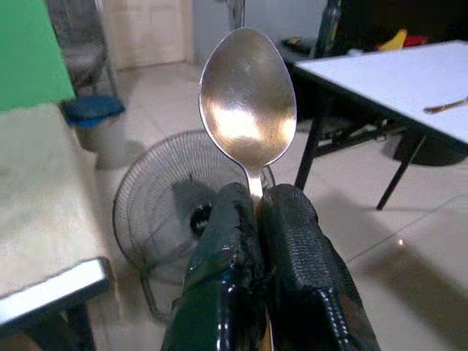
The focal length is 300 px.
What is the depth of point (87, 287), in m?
0.25
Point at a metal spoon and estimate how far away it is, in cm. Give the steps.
Position in the image: (248, 109)
Opposite edges: (214, 48), (283, 154)
Span in the image = √((283 - 214)² + (154 - 48)²) = 126 px
Physical span ≈ 4.9 cm
Distance = focal length × physical span / span in the image = 300 × 4.9 / 126 = 11.7 cm
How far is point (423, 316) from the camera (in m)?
0.88
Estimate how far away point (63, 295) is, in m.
0.24
